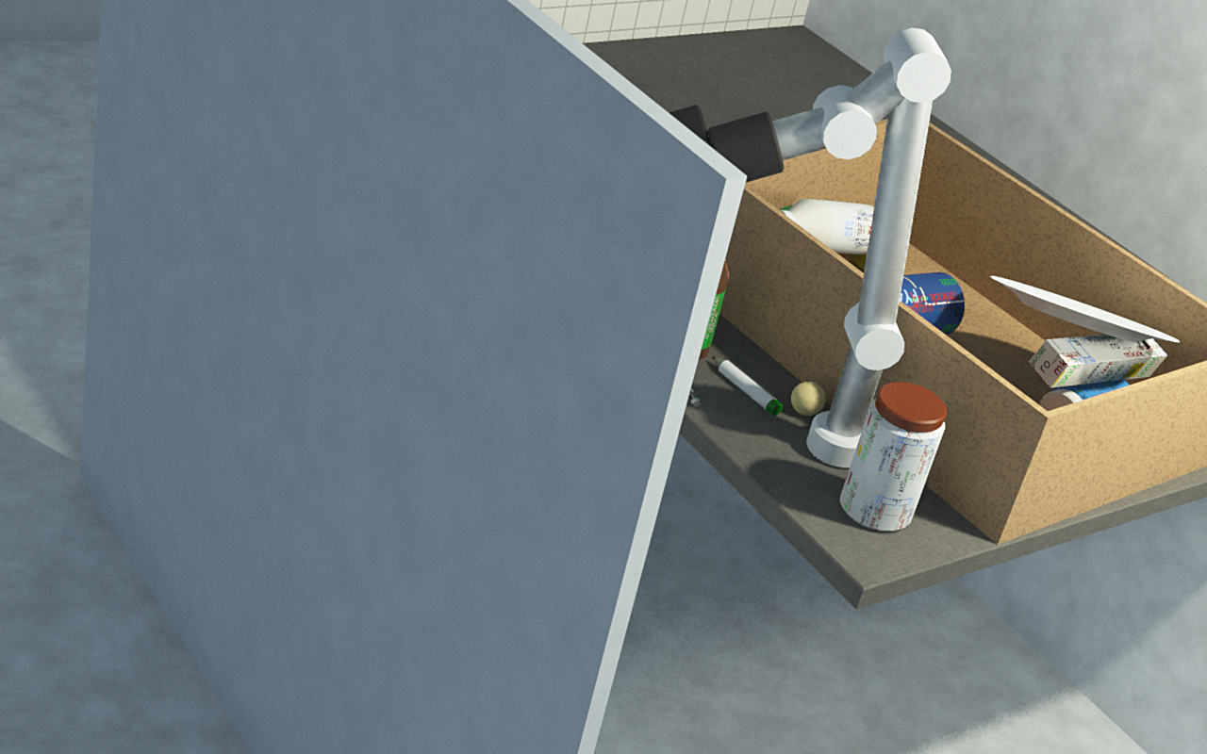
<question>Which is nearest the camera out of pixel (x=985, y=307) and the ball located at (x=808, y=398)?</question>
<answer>The ball located at (x=808, y=398)</answer>
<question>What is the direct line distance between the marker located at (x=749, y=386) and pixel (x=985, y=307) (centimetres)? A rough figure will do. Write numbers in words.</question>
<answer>Forty-six centimetres</answer>
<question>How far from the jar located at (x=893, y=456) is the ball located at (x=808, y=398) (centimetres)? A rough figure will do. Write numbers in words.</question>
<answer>Twenty-one centimetres</answer>
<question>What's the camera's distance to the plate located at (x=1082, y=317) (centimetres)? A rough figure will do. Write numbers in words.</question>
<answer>Two hundred three centimetres</answer>
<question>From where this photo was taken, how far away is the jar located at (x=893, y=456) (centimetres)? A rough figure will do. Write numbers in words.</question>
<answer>One hundred eighty-eight centimetres</answer>
